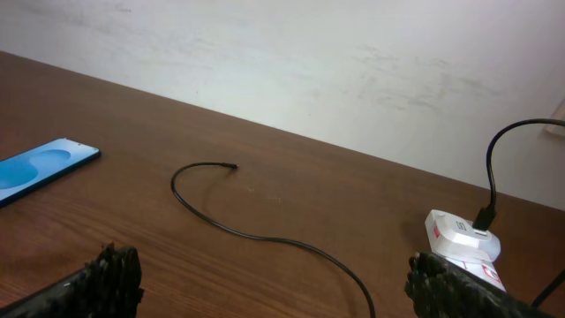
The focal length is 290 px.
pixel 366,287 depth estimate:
0.311 metres.
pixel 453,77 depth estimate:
0.516 metres.
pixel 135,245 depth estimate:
0.302 metres.
